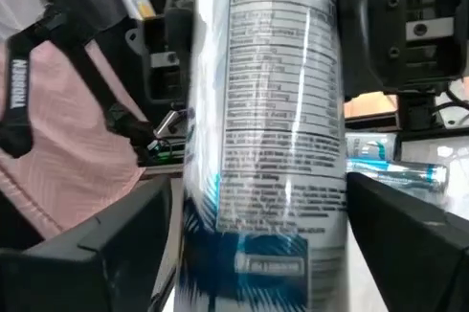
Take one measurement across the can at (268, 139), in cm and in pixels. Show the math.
Physical size ≈ 4.9 cm
Opposite edges: (187, 139), (343, 139)
Size in the image = 343 - 187 = 156 px
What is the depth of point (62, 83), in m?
2.066
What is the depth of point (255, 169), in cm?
8.6
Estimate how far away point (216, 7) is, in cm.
10.1
